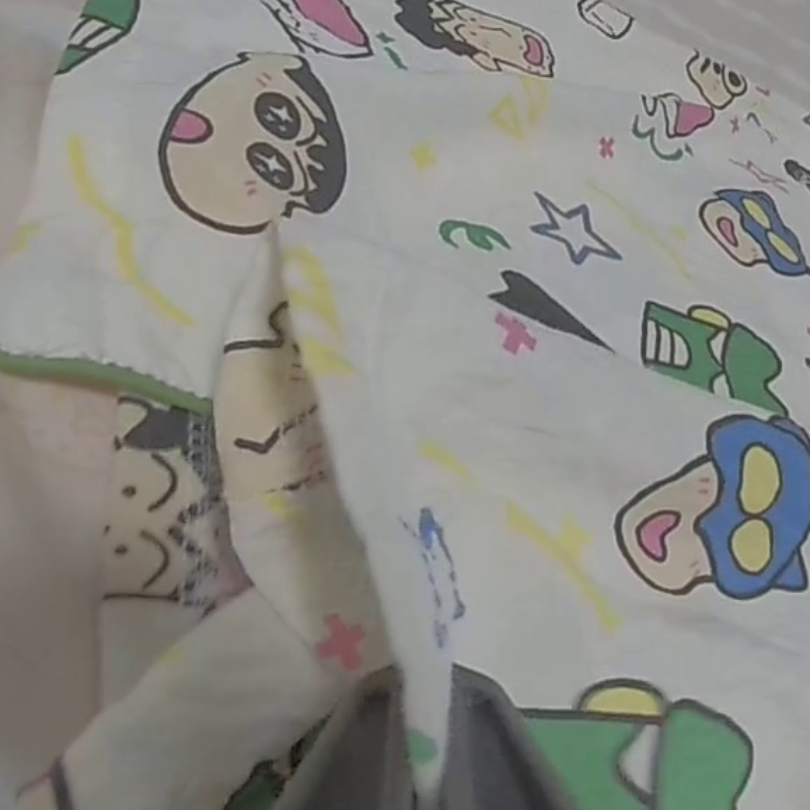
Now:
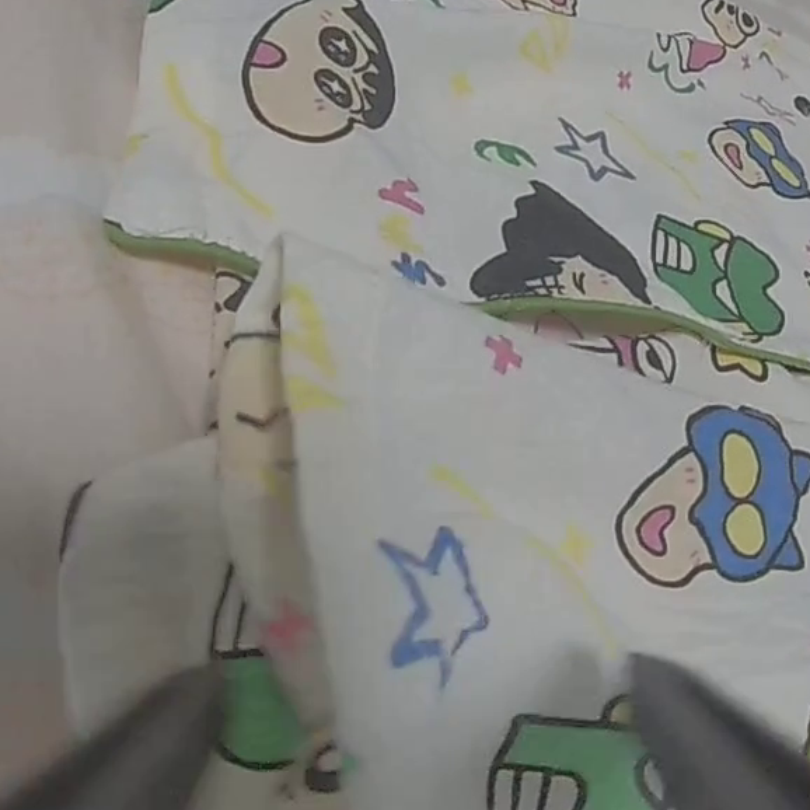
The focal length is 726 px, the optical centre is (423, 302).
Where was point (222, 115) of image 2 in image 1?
[132, 200]
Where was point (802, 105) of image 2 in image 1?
[793, 170]
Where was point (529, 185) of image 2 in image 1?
[501, 275]
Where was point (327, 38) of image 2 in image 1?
[264, 106]
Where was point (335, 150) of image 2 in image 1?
[268, 241]
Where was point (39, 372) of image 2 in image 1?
out of view
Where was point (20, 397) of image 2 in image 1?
out of view
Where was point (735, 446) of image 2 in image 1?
moved
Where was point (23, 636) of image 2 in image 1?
out of view
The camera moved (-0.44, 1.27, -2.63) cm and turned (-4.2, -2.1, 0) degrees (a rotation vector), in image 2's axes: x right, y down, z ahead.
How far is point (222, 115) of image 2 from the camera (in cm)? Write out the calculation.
Match in image 1: (132, 200)
Lens distortion: too large to triangulate
Estimated depth: about 15.0 cm
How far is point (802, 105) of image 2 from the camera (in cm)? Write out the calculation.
Match in image 1: (793, 170)
Lens distortion: too large to triangulate
Estimated depth: about 32.6 cm
